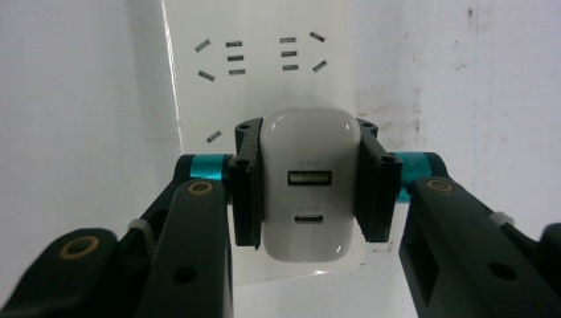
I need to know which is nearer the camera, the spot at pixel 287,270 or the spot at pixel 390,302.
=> spot at pixel 287,270
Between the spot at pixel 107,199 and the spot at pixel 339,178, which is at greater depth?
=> spot at pixel 107,199
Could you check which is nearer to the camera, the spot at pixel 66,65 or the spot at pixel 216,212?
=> spot at pixel 216,212
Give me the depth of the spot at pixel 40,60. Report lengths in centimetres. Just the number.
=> 15.2
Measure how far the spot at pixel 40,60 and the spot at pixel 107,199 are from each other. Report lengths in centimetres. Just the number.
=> 8.2
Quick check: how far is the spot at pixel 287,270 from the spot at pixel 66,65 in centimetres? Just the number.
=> 16.0
